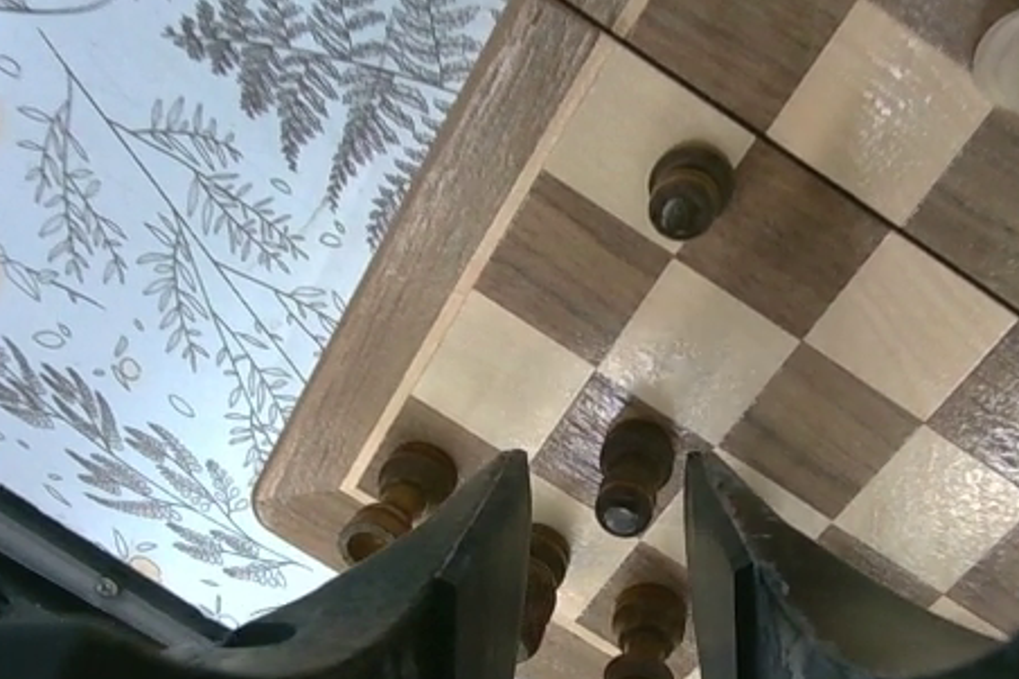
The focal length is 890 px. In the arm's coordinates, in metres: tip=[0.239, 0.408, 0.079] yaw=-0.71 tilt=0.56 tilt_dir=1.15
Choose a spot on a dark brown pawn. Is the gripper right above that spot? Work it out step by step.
Dark brown pawn: pixel (418, 474)
Going straight down, the gripper lands at: (636, 391)
Error right in the image ~ -0.047 m
Error up in the image ~ -0.019 m
Image right, in the arm's axes = (cos(yaw), sin(yaw)) = (cos(-0.71), sin(-0.71)) = (0.758, -0.652)
Image up, in the arm's axes = (-sin(yaw), cos(yaw)) = (0.652, 0.758)
Move = error right * image right + error up * image up = -0.047 * (0.758, -0.652) + (-0.019) * (0.652, 0.758) = (-0.048, 0.016) m
New position = tip + move = (0.239, 0.408) + (-0.048, 0.016) = (0.191, 0.424) m
Distance to move = sqrt((-0.048)**2 + 0.016**2) = 0.051 m
Lined up (within 0.02 m)? 0.051 >= 0.02, so no
